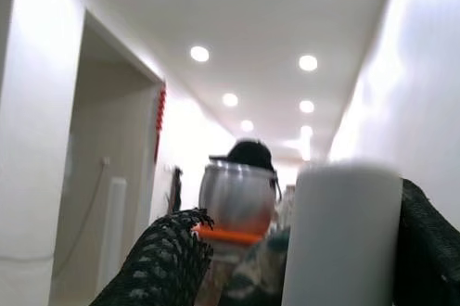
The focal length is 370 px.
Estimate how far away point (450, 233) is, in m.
0.074
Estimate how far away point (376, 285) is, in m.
0.081
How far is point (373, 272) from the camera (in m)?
0.080
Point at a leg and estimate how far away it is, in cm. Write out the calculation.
Pixel: (337, 294)
Edge pixels: (283, 290), (392, 300)
Size in the image = sqrt((392 - 283)^2 + (300 - 290)^2) = 109 px
Real size: about 2.5 cm
Distance from the camera = focal length * real size / size in the image = 370 * 2.5 / 109 = 8.5 cm
